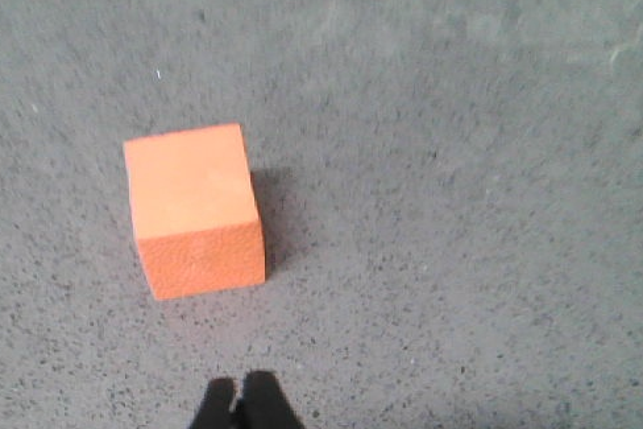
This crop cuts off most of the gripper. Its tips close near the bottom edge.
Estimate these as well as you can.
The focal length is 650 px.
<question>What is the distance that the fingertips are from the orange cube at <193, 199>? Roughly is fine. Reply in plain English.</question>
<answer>Roughly 195 mm.</answer>
